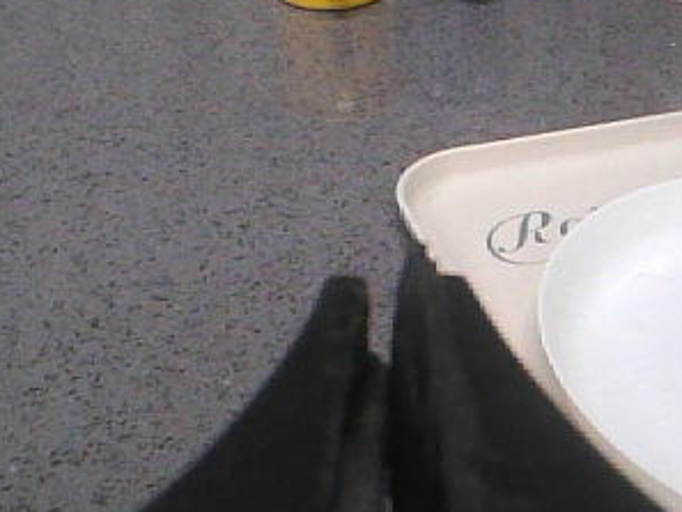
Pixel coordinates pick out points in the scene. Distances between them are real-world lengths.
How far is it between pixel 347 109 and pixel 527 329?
0.180m

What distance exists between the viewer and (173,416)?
0.354m

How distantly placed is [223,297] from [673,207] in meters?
0.165

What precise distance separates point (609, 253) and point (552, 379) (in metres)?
0.055

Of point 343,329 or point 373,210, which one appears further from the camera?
point 373,210

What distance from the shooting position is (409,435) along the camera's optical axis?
103 millimetres

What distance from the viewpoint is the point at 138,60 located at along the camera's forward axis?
578 mm

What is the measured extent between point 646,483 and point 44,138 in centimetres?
30.6

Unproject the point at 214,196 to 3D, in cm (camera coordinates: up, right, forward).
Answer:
(2.4, -5.1, 46.1)

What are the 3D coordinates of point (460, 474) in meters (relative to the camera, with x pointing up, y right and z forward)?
(-0.015, 0.008, 0.082)

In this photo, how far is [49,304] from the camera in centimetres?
40.5

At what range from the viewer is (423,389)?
99 millimetres

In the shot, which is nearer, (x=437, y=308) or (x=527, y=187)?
(x=437, y=308)

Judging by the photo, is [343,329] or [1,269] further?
[1,269]

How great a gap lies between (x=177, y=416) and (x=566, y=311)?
12.7 centimetres

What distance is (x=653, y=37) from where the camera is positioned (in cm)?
58.0

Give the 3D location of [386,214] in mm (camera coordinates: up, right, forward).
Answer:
(16, 18, 444)

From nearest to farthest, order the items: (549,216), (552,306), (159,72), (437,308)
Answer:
1. (437,308)
2. (552,306)
3. (549,216)
4. (159,72)

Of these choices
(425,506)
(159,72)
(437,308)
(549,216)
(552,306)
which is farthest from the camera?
(159,72)

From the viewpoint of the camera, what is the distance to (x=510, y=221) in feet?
1.417

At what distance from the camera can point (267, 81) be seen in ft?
1.808

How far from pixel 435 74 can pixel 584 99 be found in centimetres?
7.6

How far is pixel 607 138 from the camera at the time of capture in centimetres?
47.1
